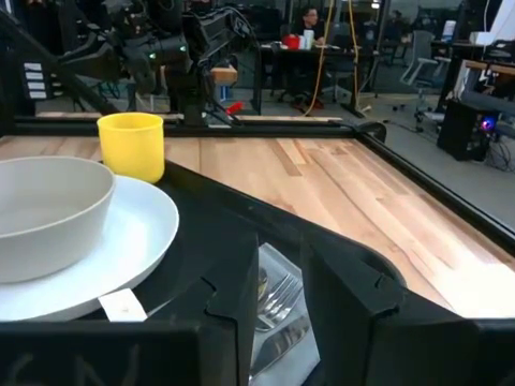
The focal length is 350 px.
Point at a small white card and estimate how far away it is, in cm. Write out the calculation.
Position in the image: (122, 307)
Endpoints: (108, 315), (137, 301)
Span in the image = √((137 − 108)² + (315 − 301)²) = 32 px
Physical span ≈ 2.5 cm
Depth = focal length × physical span / span in the image = 350 × 2.5 / 32 = 27.3 cm
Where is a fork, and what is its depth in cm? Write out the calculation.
Position in the image: (278, 305)
Endpoints: (267, 297), (289, 313)
Span in the image = √((289 − 267)² + (313 − 297)²) = 27 px
Physical span ≈ 2.3 cm
Depth = focal length × physical span / span in the image = 350 × 2.3 / 27 = 29.8 cm
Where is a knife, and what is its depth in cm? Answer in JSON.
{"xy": [288, 337], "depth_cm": 26.7}
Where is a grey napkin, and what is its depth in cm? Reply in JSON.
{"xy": [296, 362], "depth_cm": 24.6}
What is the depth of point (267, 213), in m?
0.418
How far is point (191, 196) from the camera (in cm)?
47.7
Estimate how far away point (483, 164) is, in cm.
304.1
